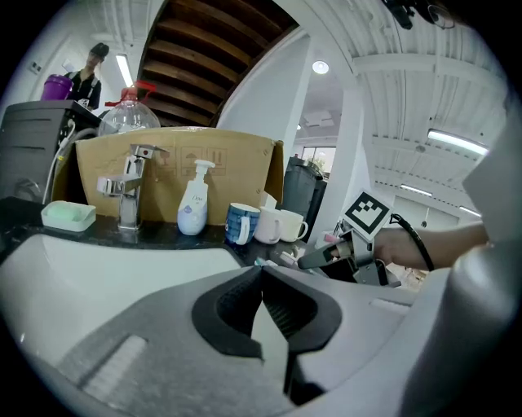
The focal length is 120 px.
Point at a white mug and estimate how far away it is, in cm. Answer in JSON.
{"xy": [292, 221], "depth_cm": 37.9}
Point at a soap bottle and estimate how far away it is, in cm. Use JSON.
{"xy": [191, 212], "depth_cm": 24.5}
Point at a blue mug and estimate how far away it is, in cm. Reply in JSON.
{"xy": [241, 216], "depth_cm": 25.1}
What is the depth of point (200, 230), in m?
0.273
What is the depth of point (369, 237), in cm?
13.8
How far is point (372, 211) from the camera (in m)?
0.148
